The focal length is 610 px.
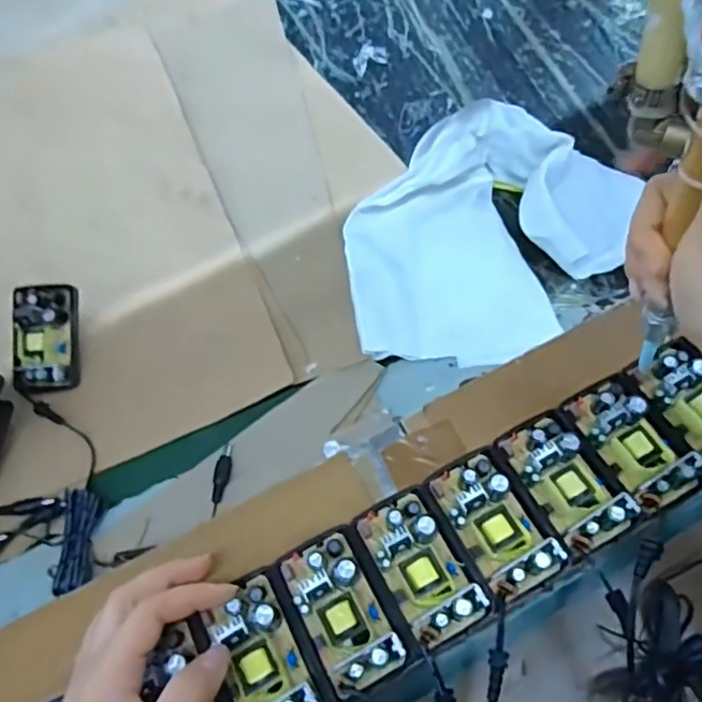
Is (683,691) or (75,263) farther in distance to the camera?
(75,263)

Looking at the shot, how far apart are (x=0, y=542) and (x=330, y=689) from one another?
25.4 centimetres

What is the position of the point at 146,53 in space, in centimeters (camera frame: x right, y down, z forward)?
(-21.2, -30.9, 63.0)

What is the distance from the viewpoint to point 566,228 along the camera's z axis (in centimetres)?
46.5

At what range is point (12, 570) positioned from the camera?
0.406 metres

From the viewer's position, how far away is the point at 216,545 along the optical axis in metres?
0.359

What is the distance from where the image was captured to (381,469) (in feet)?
1.234

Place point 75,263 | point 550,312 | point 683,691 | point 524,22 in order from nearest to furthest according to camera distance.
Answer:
point 683,691 < point 550,312 < point 75,263 < point 524,22

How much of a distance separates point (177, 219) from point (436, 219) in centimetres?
23.6

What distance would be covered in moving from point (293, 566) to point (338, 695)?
68 millimetres

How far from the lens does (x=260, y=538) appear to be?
366 millimetres

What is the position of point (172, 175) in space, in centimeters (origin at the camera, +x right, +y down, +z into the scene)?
(-16.5, -16.2, 56.2)

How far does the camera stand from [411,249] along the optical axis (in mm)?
489

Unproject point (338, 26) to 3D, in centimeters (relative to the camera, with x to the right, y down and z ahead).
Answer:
(-1.3, -34.7, 64.8)

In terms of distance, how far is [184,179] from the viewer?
0.555m

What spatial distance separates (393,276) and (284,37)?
31.8 centimetres

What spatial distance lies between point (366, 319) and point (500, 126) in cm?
19.5

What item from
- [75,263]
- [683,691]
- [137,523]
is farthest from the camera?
[75,263]

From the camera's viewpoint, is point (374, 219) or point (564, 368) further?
point (374, 219)

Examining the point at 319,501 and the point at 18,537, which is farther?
the point at 18,537

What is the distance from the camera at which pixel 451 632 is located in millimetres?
324

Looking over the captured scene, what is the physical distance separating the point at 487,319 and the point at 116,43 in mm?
503

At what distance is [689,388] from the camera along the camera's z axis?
1.187 feet
